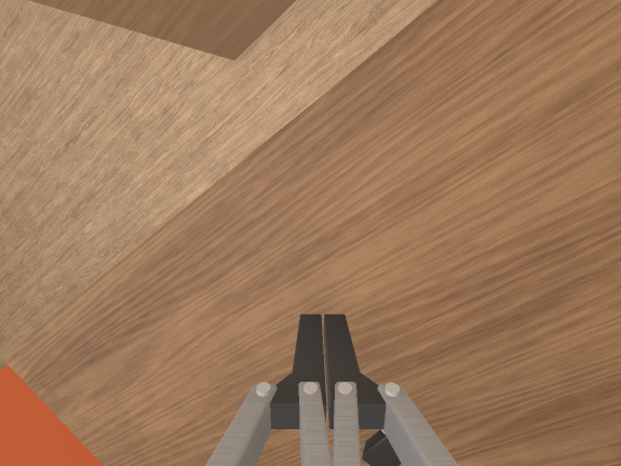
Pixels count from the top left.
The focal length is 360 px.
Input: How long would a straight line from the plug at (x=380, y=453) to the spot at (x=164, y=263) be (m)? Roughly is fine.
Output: 0.14
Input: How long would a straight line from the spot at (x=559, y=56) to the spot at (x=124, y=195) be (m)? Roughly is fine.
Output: 1.36
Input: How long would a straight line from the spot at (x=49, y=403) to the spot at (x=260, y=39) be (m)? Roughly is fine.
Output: 1.00
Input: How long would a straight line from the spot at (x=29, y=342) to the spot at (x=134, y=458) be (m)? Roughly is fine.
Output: 0.10
